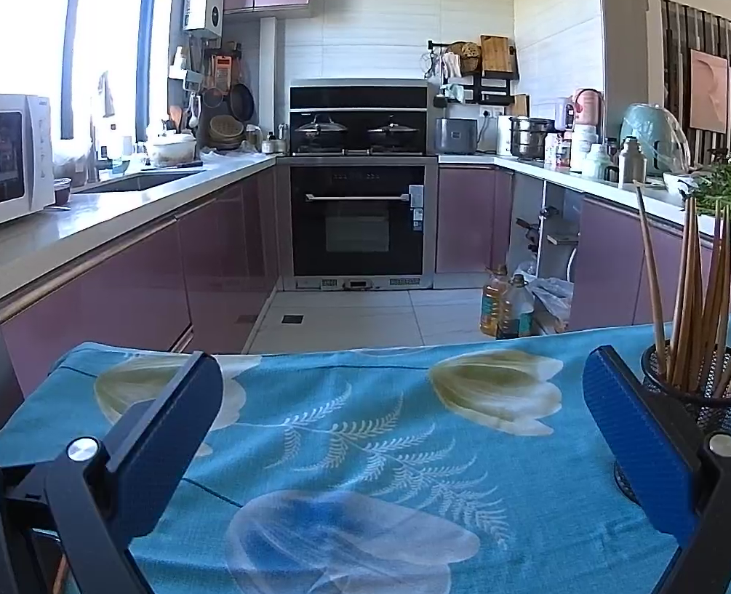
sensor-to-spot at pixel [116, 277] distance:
0.79 meters
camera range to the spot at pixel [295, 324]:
2.24 meters
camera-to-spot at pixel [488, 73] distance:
2.64 meters
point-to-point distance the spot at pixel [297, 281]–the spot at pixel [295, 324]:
0.46 meters
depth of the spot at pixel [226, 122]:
2.60 meters
